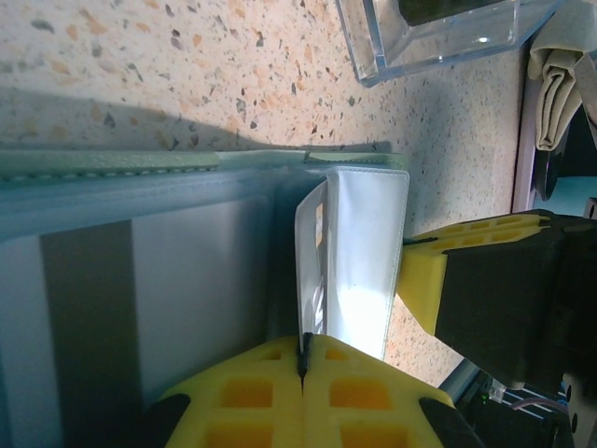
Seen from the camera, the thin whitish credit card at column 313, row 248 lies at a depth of 11.0 centimeters.
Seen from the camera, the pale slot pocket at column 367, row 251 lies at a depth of 13.7 centimeters.
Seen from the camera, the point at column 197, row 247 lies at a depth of 8.6 centimeters.
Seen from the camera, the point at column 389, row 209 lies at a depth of 13.7 centimeters.
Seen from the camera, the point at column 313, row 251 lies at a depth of 11.0 centimeters.
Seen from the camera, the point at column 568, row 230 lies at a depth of 12.4 centimeters.
